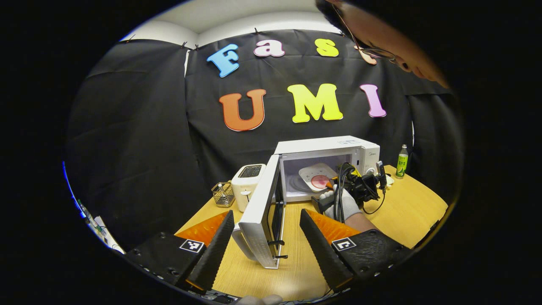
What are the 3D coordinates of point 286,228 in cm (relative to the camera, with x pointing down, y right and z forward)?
(26.1, 5.1, 36.5)

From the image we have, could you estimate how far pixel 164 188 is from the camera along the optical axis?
60.8 centimetres

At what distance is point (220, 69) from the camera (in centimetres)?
73.0

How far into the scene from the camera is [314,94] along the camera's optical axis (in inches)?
29.57

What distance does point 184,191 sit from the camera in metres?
0.72

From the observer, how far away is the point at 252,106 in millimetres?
786

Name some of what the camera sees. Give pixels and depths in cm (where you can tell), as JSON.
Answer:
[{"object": "green bottle", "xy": [402, 161]}, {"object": "wire basket", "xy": [223, 193]}, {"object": "white microwave", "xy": [326, 148], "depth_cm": 42.4}, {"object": "white toaster", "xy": [247, 182], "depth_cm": 44.3}]

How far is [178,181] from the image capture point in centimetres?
69.4

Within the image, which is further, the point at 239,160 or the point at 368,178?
the point at 239,160

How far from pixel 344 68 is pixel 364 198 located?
3.179ft

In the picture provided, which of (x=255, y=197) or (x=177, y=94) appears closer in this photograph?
(x=255, y=197)

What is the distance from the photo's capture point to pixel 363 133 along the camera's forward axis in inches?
28.77

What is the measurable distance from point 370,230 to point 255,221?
121 mm

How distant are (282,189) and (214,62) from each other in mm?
1052

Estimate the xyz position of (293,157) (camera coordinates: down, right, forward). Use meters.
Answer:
(0.012, 0.077, 0.437)

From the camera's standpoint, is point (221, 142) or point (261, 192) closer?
point (261, 192)

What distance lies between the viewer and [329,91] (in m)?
0.73

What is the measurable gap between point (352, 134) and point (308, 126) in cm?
30.1
